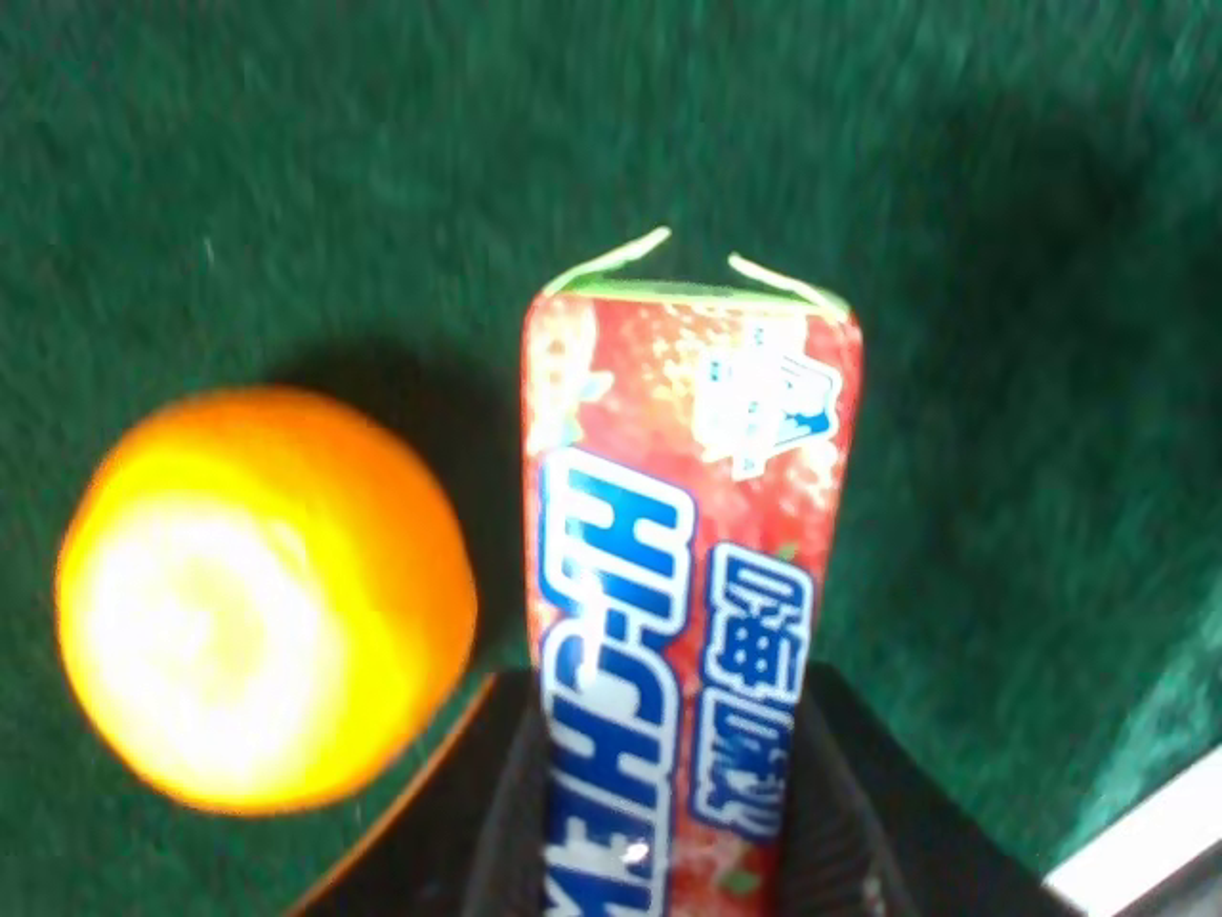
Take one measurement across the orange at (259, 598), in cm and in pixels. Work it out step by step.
Actual size ≈ 7.3 cm
Opposite edges: (110, 449), (407, 746)
Apparent size = √((407 − 110)² + (746 − 449)²) = 420 px
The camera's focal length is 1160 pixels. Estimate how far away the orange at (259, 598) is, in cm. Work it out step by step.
Distance from the camera = focal length × actual size ÷ apparent size = 1160 × 7.3 ÷ 420 = 20.2 cm
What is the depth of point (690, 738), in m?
0.104
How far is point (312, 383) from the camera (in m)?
0.246
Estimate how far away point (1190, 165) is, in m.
0.217
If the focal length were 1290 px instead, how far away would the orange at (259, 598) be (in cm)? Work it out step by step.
Distance from the camera = focal length × actual size ÷ apparent size = 1290 × 7.3 ÷ 420 = 22.4 cm
